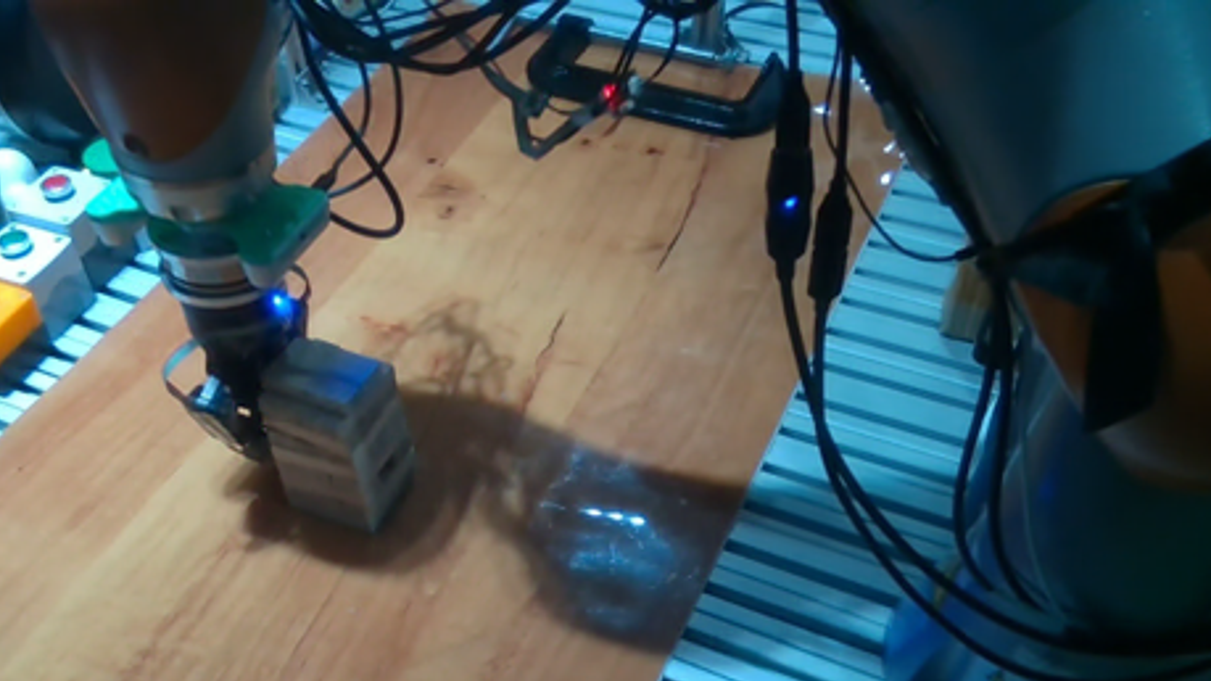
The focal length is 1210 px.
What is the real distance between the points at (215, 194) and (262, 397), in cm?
20.2
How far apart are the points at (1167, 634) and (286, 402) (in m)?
0.644
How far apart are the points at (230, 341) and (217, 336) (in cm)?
1.0
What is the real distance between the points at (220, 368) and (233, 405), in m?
0.049
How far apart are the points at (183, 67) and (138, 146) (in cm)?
7.0
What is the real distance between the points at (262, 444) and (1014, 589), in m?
0.562
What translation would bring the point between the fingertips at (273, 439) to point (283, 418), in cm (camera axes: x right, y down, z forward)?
0.8, -1.7, 0.4
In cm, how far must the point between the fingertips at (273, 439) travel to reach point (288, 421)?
2.0
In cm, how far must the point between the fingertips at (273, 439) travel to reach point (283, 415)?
2.1
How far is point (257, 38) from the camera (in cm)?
70.5
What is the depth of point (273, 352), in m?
0.923
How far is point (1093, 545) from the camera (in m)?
0.663
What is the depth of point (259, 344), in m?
0.872
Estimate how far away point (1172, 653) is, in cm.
66.9
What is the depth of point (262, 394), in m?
0.923
